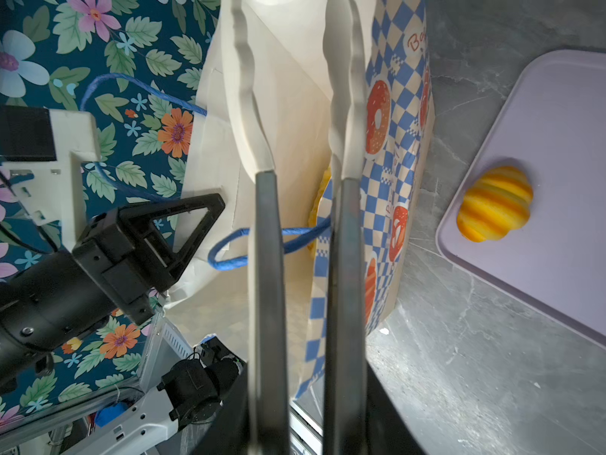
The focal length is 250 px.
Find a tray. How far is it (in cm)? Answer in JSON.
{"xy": [574, 137], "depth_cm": 29.8}
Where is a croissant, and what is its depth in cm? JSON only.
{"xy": [494, 205], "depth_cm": 29.5}
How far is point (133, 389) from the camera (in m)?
0.694
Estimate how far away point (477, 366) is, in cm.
32.9
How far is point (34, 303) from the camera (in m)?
0.169
